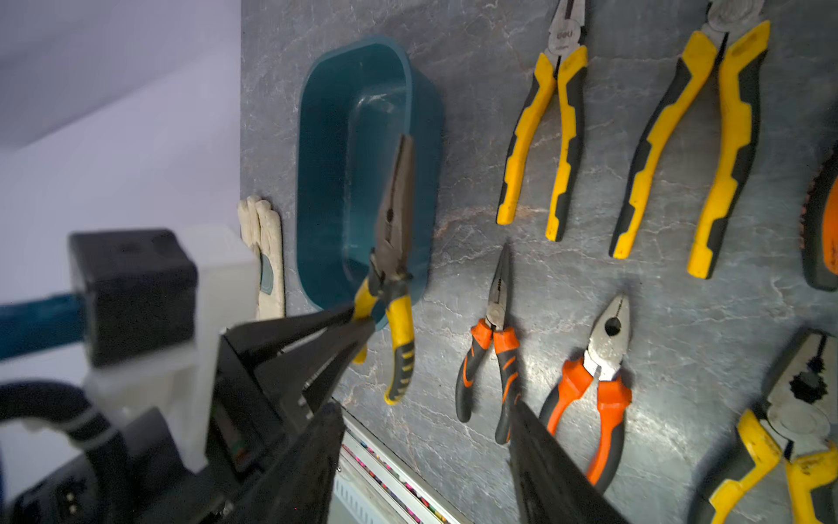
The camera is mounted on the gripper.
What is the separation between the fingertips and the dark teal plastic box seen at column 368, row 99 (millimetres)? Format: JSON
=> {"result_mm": 328}
